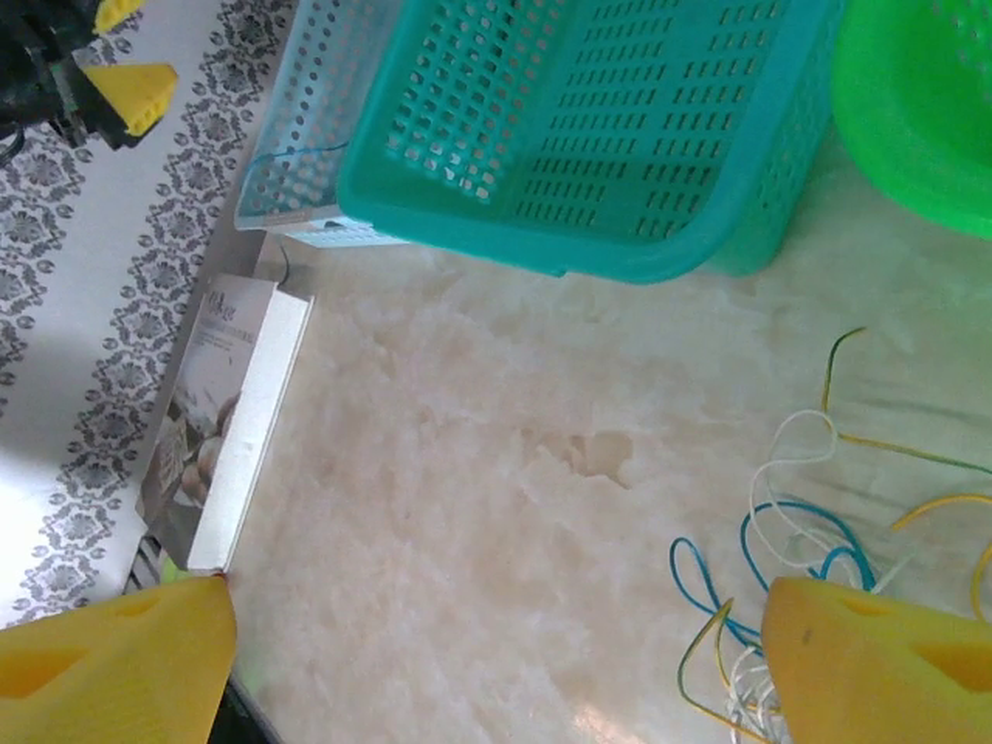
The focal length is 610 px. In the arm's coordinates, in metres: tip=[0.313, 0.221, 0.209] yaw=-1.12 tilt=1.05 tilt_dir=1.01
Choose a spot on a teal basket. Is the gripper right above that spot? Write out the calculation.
Teal basket: pixel (544, 138)
Where the gripper would land: (850, 608)
Gap right in the picture ≈ -0.123 m
Gap up in the picture ≈ 0.292 m
Picture right, in the arm's axes = (cos(yaw), sin(yaw)) = (cos(-1.12), sin(-1.12)) = (0.436, -0.900)
Picture up, in the arm's axes = (-sin(yaw), cos(yaw)) = (0.900, 0.436)
Move = gap right * picture right + gap up * picture up = -0.123 * (0.436, -0.900) + 0.292 * (0.900, 0.436) = (0.209, 0.238) m
New position = tip + move = (0.313, 0.221) + (0.209, 0.238) = (0.522, 0.459) m
Distance to move = sqrt(0.209^2 + 0.238^2) = 0.317 m
Lined up (within 0.02 m)? 0.317 >= 0.02, so no
